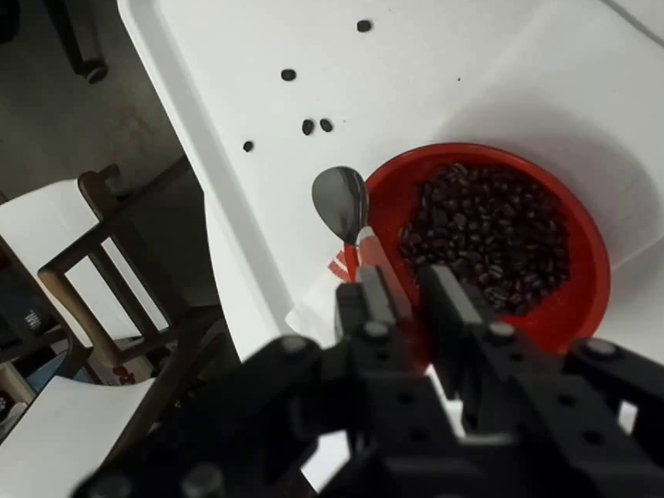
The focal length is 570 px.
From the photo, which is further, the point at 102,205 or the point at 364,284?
the point at 102,205

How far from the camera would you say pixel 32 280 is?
153.1cm

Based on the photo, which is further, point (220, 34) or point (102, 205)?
point (102, 205)

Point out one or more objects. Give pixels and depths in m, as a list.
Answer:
- red bowl (602, 271): 0.322 m

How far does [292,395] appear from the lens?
0.363 ft

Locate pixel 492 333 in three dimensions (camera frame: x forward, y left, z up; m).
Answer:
(0.130, -0.036, -0.019)

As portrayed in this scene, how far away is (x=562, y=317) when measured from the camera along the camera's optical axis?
364 mm

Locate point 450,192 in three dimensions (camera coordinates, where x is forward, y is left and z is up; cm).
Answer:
(39.1, -8.0, 3.8)

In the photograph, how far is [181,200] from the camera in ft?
5.744

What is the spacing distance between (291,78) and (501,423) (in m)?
0.363

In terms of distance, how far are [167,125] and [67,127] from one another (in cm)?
46.3

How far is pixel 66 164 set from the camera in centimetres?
198.1

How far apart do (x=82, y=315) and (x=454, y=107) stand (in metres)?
0.879

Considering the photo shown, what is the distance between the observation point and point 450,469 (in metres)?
0.081

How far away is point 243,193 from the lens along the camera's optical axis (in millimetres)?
502

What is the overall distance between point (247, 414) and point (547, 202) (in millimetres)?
305

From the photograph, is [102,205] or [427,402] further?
[102,205]

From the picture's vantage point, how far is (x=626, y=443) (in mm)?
91
